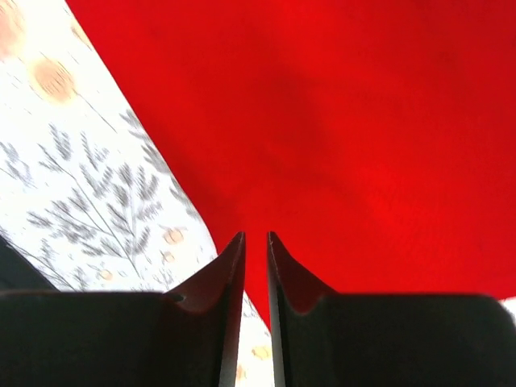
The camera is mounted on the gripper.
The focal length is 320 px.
Question: Is the strip of image to the left of the floral cloth seen at <97, 213> narrower than the strip to its right?
Answer: Yes

Question: Would the part of the red t-shirt seen at <347, 126> survive a crop that discards the left half of the image?
Answer: Yes

